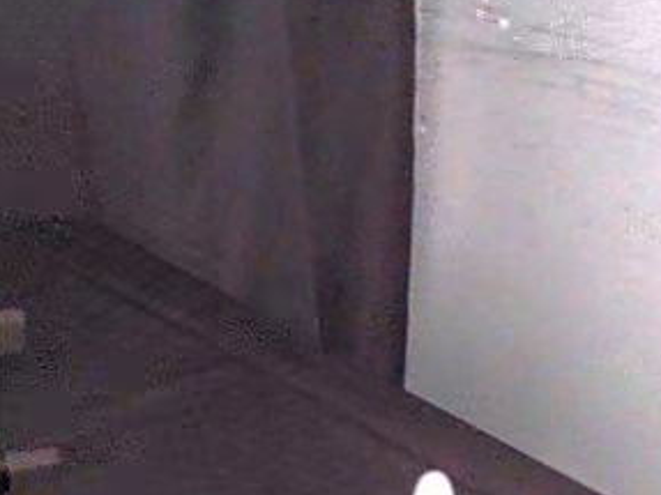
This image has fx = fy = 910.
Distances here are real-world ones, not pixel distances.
- the spot at <599, 240>–the spot at <157, 265> distance: 38.2 centimeters
- distance from camera to the spot at <157, 265>: 77.0 centimeters
- depth at the spot at <602, 344>: 81.6 centimeters
- deeper of the spot at <599, 240> and the spot at <346, 385>: the spot at <599, 240>
- the spot at <466, 35> depth estimate: 84.6 centimeters
- the spot at <602, 344> → the spot at <466, 35> length: 30.9 centimeters
